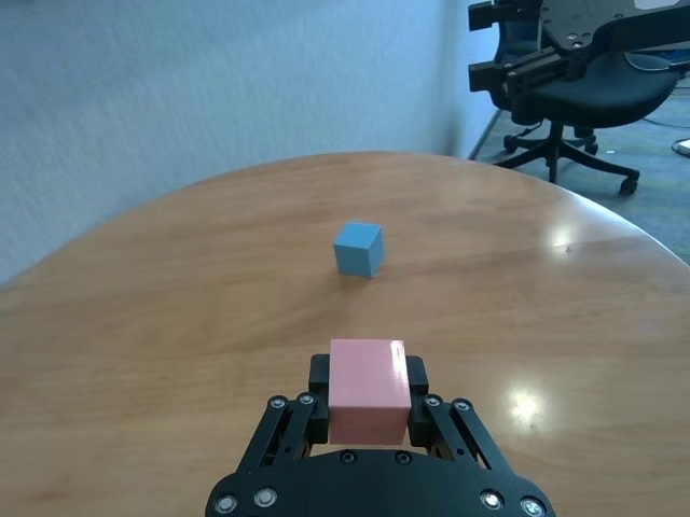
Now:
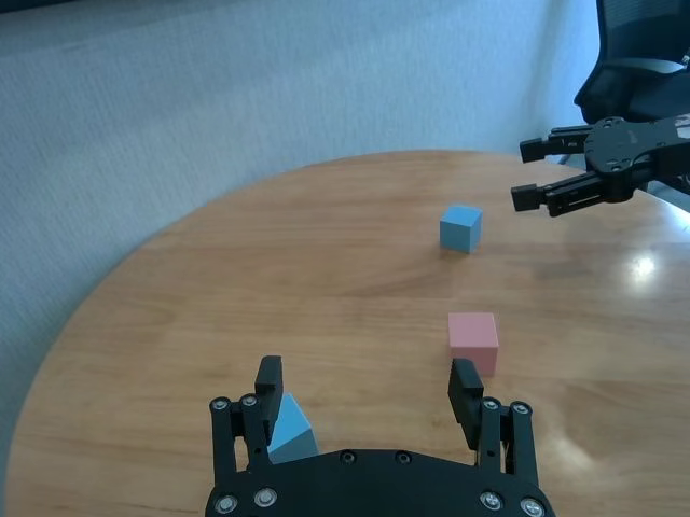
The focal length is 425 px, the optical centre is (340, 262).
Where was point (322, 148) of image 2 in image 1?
[214, 159]
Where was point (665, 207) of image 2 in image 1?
[577, 200]
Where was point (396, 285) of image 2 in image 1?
[287, 331]
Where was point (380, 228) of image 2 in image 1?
[270, 256]
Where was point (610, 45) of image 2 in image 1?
[509, 29]
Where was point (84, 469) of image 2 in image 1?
out of view
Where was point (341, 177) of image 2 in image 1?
[229, 194]
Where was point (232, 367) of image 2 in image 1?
[72, 479]
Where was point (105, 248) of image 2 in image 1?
out of view
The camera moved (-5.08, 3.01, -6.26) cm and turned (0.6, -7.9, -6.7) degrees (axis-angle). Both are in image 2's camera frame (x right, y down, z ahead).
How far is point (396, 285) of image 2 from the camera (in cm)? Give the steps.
Match in image 1: (287, 331)
Lens distortion: small
With the camera's turn undone = (287, 331) rotated by (-0.6, 7.9, 6.7) degrees = (338, 332)
Shift in x = 338 − 396 = -58 px
Pixels from centre = 338 − 340 = -2 px
Depth = (focal length × move right − pixels from centre × move ahead) / shift = (425 × (-5.08) − (-2) × (-6.26)) / (-58) = (-2159 − 12.52) / (-58) = -2171.52 / (-58) = 37.4 cm
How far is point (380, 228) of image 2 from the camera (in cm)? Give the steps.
Match in image 1: (270, 256)
Lens distortion: small
With the camera's turn undone = (270, 256) rotated by (-0.6, 7.9, 6.7) degrees = (330, 256)
Shift in x = 330 − 380 = -50 px
Pixels from centre = 330 − 340 = -10 px
Depth = (focal length × move right − pixels from centre × move ahead) / shift = (425 × (-5.08) − (-10) × (-6.26)) / (-50) = (-2159 − 62.6) / (-50) = -2221.6 / (-50) = 44.4 cm
